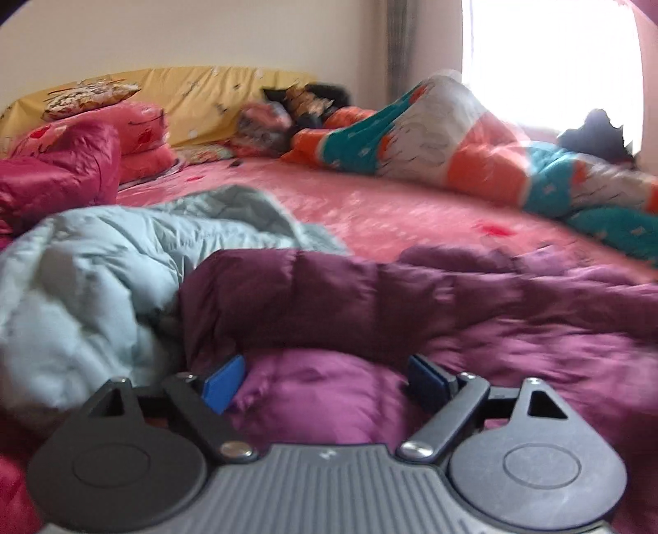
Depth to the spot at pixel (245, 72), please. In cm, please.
It's 132.5 centimetres away.

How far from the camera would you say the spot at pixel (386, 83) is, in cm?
Roughly 184.2 centimetres.

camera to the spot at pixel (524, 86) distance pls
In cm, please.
Approximately 135.7 centimetres.

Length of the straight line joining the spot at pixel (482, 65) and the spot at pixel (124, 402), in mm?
That's roughly 2329 millimetres.

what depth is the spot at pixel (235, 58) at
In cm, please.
Around 125.5 centimetres.

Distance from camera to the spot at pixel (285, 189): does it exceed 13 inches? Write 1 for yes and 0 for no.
1

